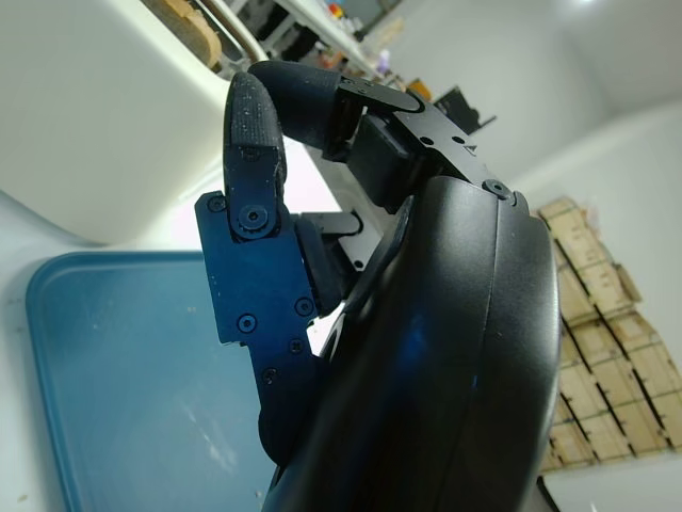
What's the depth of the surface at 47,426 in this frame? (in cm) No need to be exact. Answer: 18 centimetres
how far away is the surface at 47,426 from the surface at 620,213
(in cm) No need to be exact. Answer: 361 centimetres
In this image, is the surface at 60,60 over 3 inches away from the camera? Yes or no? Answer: Yes
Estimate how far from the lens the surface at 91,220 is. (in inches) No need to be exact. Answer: 9 inches
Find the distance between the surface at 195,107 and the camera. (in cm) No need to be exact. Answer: 18 centimetres
